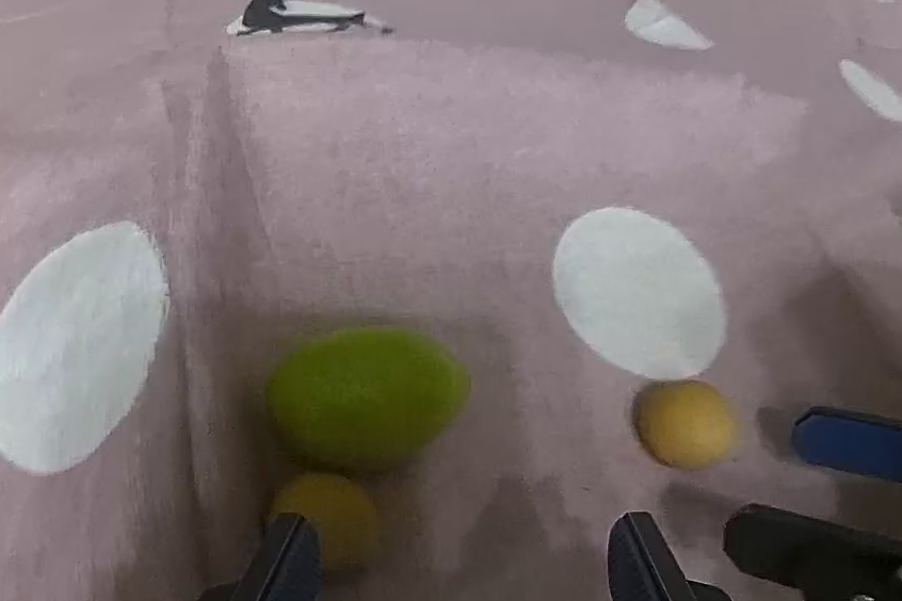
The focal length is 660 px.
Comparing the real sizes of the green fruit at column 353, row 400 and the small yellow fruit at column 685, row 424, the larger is the green fruit.
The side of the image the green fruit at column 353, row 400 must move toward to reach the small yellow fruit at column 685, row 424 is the right.
